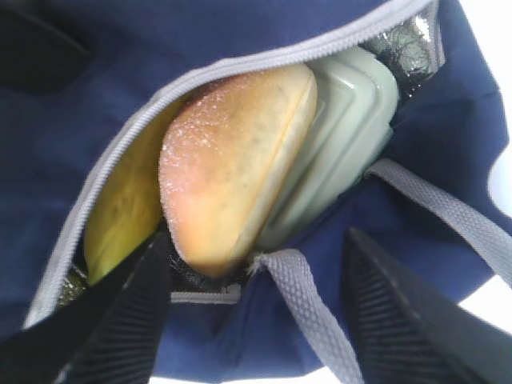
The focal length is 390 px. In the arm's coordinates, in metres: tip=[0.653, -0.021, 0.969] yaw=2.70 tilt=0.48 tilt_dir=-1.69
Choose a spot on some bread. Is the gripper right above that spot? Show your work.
Bread: pixel (232, 144)
Going straight down, the gripper lands at: (277, 228)
Offset right in the image ≈ -0.018 m
Offset up in the image ≈ 0.042 m
Image right, in the arm's axes = (cos(yaw), sin(yaw)) = (cos(2.70), sin(2.70)) = (-0.904, 0.427)
Image up, in the arm's axes = (-sin(yaw), cos(yaw)) = (-0.427, -0.904)
Move = offset right × image right + offset up × image up = -0.018 × (-0.904, 0.427) + 0.042 × (-0.427, -0.904) = (-0.002, -0.046) m
Goal = tip + move = (0.653, -0.021) + (-0.002, -0.046) = (0.651, -0.067) m
Distance to move = √((-0.002)² + (-0.046)²) = 0.046 m
Lined up (within 0.02 m)? 0.046 ≥ 0.02, so no
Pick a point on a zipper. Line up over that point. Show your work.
Zipper: pixel (310, 48)
Going straight down, the gripper lands at: (277, 228)
Offset right in the image ≈ 0.017 m
Offset up in the image ≈ 0.070 m
Image right, in the arm's axes = (cos(yaw), sin(yaw)) = (cos(2.70), sin(2.70)) = (-0.904, 0.427)
Image up, in the arm's axes = (-sin(yaw), cos(yaw)) = (-0.427, -0.904)
Move = offset right × image right + offset up × image up = 0.017 × (-0.904, 0.427) + 0.070 × (-0.427, -0.904) = (-0.045, -0.056) m
Goal = tip + move = (0.653, -0.021) + (-0.045, -0.056) = (0.608, -0.077) m
Distance to move = √((-0.045)² + (-0.056)²) = 0.072 m
Lined up to begin with (within 0.02 m)? 0.072 ≥ 0.02, so no
